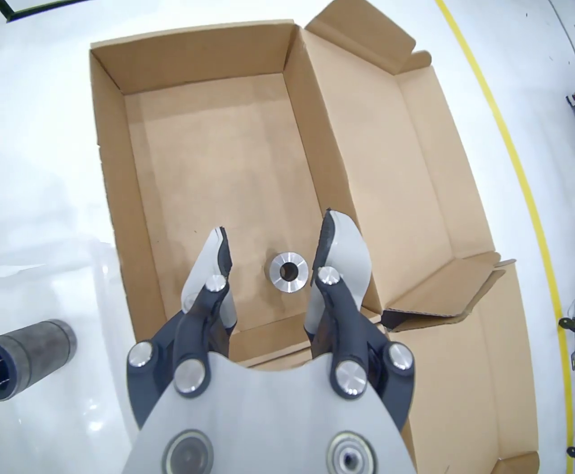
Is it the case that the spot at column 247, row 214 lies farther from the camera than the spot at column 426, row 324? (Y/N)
Y
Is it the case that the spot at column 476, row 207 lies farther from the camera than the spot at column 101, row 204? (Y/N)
Y
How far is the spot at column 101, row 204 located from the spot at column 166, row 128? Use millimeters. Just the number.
114
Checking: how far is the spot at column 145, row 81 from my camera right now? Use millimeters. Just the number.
228
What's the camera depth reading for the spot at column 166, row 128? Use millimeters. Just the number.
243
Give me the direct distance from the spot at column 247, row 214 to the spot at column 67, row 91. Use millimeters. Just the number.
271
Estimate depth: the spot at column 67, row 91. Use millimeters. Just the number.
226
